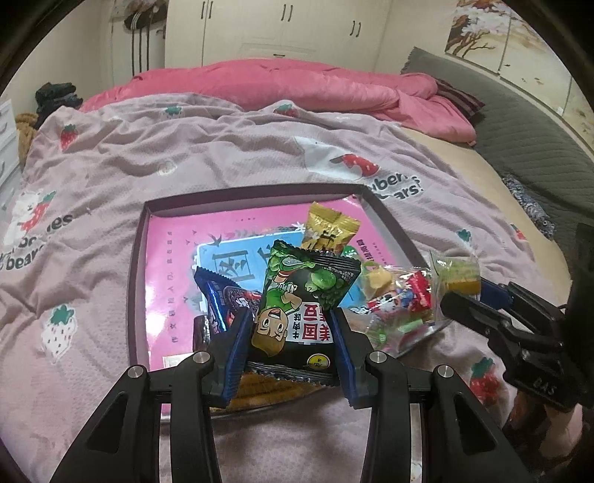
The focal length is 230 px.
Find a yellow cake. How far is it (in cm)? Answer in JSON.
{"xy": [458, 269], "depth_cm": 13.1}
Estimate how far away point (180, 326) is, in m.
0.176
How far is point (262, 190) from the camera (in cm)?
27.6
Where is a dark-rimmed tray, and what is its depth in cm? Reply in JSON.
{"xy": [136, 268], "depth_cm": 17.9}
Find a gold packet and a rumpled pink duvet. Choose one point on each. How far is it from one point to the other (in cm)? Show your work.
Gold packet: at (328, 229), depth ~ 16.8 cm
Rumpled pink duvet: at (297, 89), depth ~ 54.0 cm
Offset across the image ~ 45.8 cm
Depth offset = 54.0 - 16.8 = 37.2 cm
Straight-line distance = sqrt(offset across the image**2 + depth offset**2) = sqrt(45.8**2 + 37.2**2) = 59.0 cm
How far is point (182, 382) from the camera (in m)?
0.062
